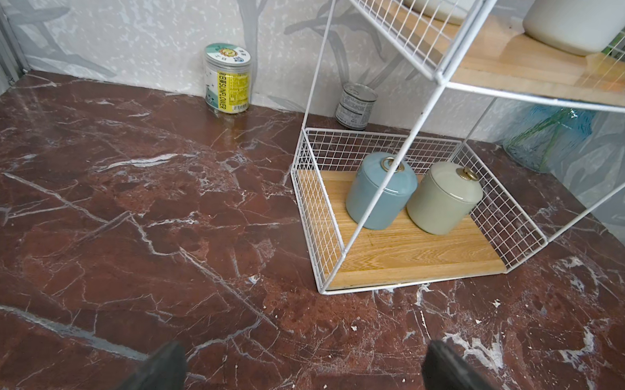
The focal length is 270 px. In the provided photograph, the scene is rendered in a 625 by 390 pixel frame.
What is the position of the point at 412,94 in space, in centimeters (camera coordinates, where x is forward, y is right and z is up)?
(63.1, 22.9, 21.7)

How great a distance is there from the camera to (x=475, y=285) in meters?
0.38

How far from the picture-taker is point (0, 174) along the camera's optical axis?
0.30 m

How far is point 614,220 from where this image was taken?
2.106 ft

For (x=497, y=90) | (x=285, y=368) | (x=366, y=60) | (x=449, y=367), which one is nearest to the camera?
(x=449, y=367)

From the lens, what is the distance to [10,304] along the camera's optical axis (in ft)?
0.74

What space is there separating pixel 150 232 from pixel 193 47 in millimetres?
345

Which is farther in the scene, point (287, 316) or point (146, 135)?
point (146, 135)

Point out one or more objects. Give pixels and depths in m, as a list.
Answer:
- green-and-yellow tin [225, 78]: 0.455 m
- small grey can [356, 106]: 0.548 m

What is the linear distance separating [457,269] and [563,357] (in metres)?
0.15

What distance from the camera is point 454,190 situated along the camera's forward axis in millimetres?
358

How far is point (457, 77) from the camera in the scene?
0.15m

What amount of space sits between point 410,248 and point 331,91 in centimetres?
36.4

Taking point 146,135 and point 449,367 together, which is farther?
point 146,135

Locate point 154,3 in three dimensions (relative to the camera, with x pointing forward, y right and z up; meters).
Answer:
(0.435, -0.259, 0.292)

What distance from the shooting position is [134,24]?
17.62 inches

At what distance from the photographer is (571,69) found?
0.21 meters

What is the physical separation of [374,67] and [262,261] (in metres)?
0.46
